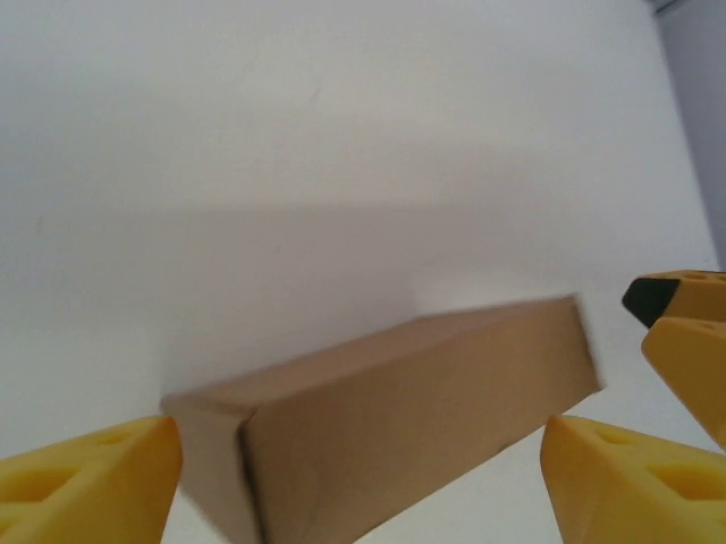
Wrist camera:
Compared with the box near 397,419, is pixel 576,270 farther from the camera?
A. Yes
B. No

A

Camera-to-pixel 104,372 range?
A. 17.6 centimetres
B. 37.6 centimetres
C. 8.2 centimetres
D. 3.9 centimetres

A

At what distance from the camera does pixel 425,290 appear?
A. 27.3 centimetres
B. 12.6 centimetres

A

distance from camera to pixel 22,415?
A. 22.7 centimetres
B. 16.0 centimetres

B

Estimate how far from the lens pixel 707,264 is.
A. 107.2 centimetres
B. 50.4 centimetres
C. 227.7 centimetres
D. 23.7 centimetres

B

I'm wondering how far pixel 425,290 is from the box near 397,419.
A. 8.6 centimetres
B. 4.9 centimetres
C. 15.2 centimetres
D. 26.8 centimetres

C

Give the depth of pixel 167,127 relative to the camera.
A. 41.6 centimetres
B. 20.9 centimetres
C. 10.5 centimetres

B

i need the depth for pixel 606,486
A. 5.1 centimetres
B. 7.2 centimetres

B

